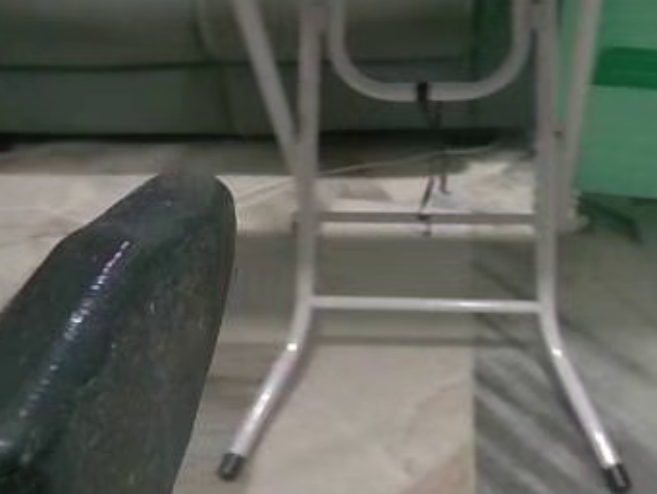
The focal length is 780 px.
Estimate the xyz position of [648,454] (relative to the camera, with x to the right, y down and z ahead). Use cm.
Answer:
(41.6, 26.9, 101.9)

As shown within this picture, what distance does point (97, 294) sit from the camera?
0.232 ft

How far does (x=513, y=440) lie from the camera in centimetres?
106.0

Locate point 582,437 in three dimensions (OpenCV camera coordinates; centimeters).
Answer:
(34.0, 25.2, 105.3)

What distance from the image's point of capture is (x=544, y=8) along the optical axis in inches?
38.57

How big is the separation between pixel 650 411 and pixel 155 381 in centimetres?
111.5

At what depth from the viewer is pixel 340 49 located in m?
1.05

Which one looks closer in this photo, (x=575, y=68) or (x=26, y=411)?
(x=26, y=411)

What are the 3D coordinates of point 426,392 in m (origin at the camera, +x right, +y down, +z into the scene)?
(0.142, 0.205, 1.147)

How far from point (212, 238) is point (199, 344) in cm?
1.2

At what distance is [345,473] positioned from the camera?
1.05 m

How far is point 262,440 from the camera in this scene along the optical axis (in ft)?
3.64

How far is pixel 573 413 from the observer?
1.08 metres

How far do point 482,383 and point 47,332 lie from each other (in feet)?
3.69

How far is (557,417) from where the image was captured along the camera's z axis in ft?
3.54

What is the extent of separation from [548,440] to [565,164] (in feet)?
1.21

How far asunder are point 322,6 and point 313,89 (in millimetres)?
112

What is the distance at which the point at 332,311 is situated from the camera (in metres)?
1.31
